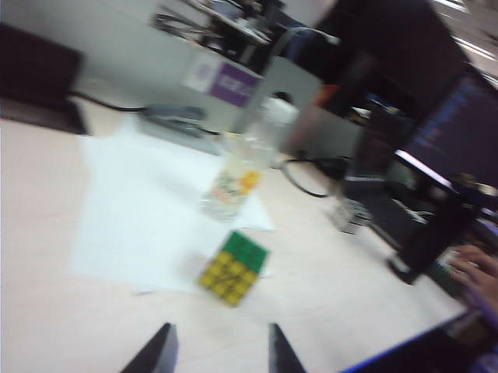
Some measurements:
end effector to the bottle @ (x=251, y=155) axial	41 centimeters
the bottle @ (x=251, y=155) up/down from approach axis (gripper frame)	down 13 centimeters
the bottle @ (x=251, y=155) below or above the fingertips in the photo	above
